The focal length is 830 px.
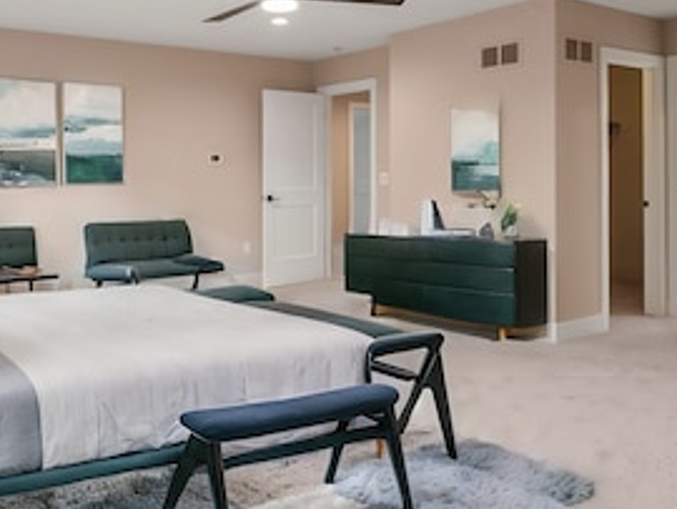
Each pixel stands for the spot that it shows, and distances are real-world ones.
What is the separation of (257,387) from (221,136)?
6.02 metres

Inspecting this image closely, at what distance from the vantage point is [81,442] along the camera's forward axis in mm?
2744

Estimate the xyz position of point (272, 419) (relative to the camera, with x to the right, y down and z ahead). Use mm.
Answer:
(-218, 525, 2736)

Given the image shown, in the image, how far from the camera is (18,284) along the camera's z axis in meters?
7.41

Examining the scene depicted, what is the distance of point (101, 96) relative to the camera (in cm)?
790

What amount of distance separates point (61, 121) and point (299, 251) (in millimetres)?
3087

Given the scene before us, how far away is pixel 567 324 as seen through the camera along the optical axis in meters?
6.45

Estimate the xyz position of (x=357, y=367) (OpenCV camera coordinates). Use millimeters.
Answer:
(72, 445, 3417)

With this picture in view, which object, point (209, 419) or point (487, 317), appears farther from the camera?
point (487, 317)

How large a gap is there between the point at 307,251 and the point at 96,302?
5425mm

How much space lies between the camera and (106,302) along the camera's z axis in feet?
13.9

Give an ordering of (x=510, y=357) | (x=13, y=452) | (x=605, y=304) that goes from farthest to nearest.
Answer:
(x=605, y=304), (x=510, y=357), (x=13, y=452)

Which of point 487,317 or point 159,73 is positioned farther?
point 159,73

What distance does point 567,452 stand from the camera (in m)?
3.80

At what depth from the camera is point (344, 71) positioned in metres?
9.13

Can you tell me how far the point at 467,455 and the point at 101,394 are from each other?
1657 mm

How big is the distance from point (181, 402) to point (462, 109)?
15.0ft

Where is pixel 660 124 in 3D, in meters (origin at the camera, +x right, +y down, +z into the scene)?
(2.77, -1.14, 7.16)

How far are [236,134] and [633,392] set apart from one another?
5367 mm

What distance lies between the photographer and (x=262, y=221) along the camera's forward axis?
9.18m

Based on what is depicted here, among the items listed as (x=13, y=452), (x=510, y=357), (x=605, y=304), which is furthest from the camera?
(x=605, y=304)

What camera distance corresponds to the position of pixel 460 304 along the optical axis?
21.2 feet

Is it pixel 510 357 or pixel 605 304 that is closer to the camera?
pixel 510 357
